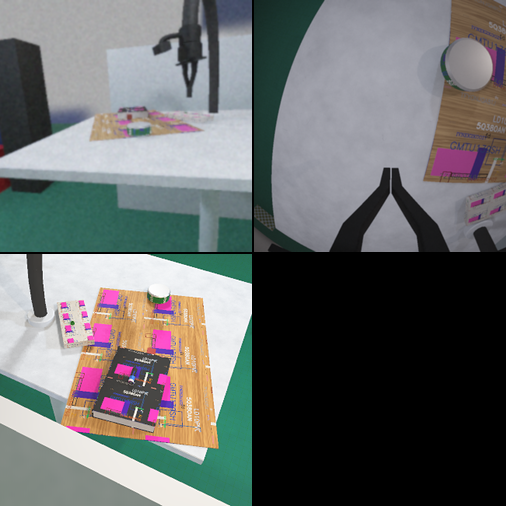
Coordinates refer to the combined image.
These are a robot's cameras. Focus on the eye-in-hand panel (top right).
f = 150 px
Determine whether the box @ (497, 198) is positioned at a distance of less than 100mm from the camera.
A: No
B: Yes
A: No
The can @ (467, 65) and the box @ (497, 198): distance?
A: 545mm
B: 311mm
B: 311mm
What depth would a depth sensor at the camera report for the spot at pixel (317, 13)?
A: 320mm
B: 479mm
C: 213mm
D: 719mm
C: 213mm
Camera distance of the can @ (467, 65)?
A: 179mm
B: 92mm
A: 179mm
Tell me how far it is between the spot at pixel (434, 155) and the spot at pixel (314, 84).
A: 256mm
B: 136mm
A: 256mm
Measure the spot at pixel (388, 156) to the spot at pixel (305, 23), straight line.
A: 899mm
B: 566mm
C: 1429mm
C: 1429mm
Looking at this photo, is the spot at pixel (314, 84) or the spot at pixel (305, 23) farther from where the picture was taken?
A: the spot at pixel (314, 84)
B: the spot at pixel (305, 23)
B: the spot at pixel (305, 23)
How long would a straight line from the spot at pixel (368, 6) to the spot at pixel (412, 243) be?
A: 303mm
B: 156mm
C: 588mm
C: 588mm
